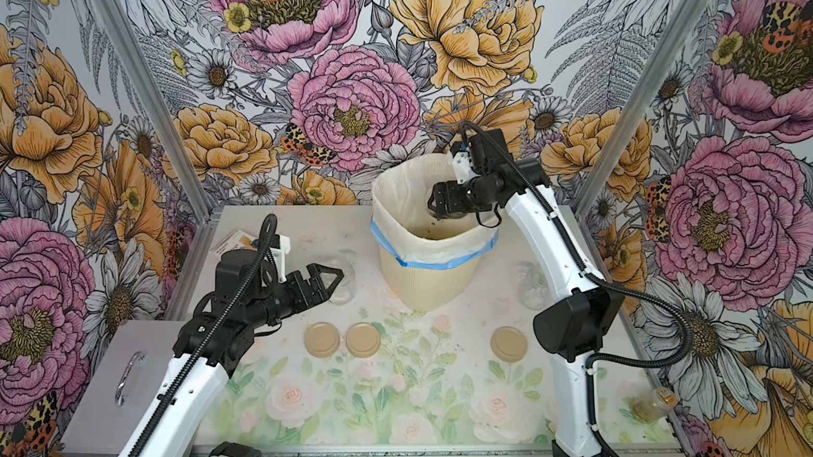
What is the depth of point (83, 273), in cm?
75.8
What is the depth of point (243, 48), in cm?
89.8
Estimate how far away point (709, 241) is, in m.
0.797
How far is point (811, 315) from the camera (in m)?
0.616
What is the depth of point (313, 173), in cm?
117.9
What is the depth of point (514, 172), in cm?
63.1
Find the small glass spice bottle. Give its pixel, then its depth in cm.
(653, 404), 78.9 cm
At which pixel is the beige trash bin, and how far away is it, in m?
(424, 292), 1.037 m
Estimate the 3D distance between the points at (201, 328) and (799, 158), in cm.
94.8
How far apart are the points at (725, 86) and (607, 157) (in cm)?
35.4
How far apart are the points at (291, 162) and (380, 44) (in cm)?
41.5
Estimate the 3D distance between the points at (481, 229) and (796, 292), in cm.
50.5
